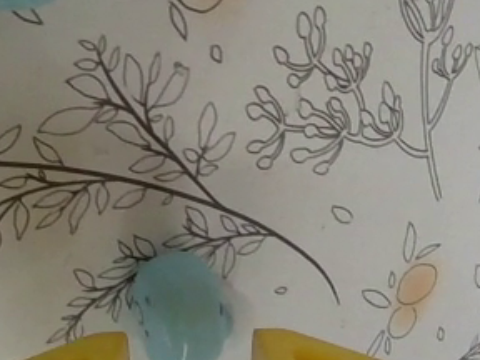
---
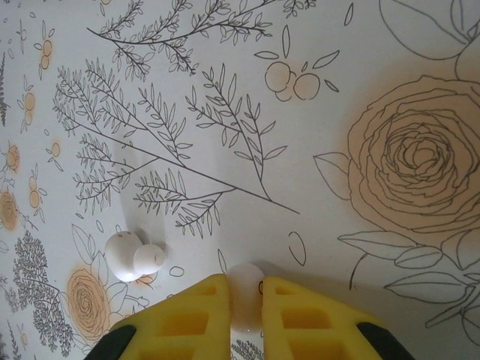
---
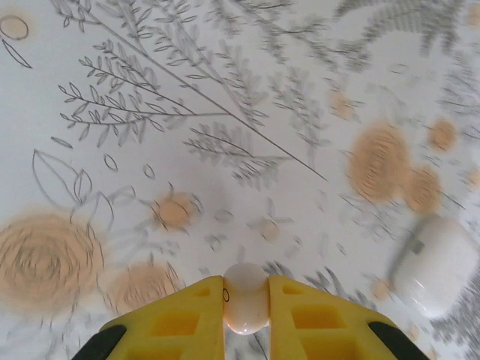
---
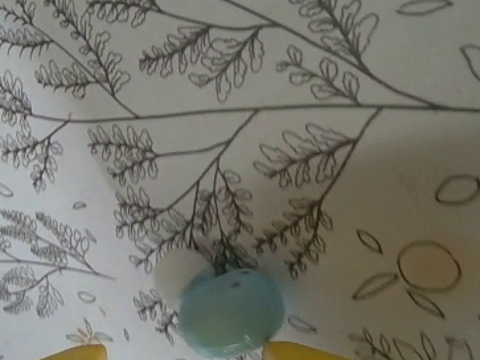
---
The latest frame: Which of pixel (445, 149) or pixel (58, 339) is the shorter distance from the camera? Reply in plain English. Looking at pixel (445, 149) and pixel (58, 339), what sits nearer the lens is pixel (445, 149).
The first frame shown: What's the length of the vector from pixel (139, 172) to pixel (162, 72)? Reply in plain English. As the crow flies, pixel (139, 172) to pixel (162, 72) is 0.017 metres.
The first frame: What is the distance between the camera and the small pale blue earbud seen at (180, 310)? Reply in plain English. In camera coordinates, the small pale blue earbud seen at (180, 310) has a depth of 0.114 metres.
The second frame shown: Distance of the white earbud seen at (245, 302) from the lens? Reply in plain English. Measured from the camera, the white earbud seen at (245, 302) is 0.091 metres away.
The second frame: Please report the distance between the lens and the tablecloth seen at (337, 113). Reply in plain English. The range from the camera to the tablecloth seen at (337, 113) is 0.084 metres.
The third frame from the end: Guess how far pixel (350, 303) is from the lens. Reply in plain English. Pixel (350, 303) has a depth from the camera of 0.084 metres.
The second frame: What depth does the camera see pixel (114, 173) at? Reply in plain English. The distance from the camera to pixel (114, 173) is 0.140 metres.
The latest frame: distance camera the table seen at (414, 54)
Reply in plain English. The distance from the camera to the table seen at (414, 54) is 0.074 metres.
